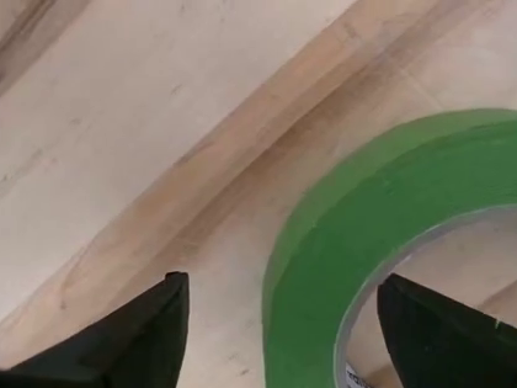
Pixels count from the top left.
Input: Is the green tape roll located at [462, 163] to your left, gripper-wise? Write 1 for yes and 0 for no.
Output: 0
